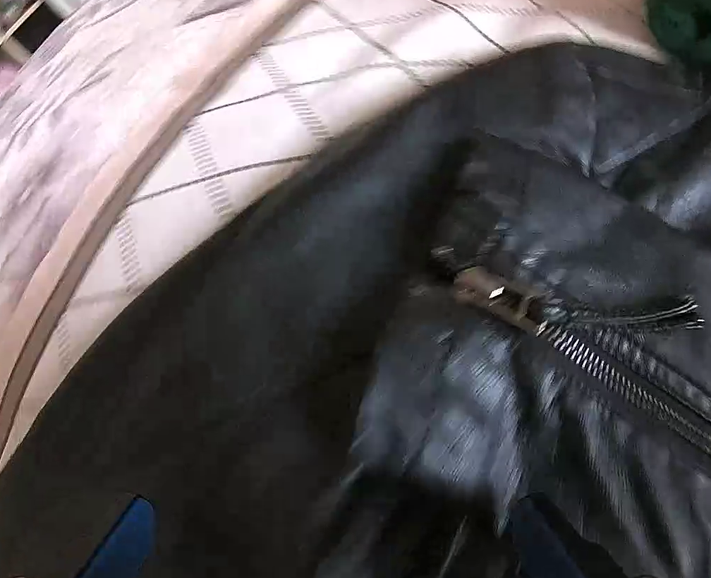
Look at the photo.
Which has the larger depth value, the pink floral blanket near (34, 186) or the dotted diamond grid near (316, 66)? the pink floral blanket
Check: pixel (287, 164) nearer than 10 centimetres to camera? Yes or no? no
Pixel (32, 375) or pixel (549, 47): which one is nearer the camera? pixel (549, 47)
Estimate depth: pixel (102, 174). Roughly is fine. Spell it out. twenty-four centimetres
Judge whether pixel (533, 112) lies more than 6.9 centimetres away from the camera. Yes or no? yes
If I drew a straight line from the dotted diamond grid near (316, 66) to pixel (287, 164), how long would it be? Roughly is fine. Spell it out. eight centimetres
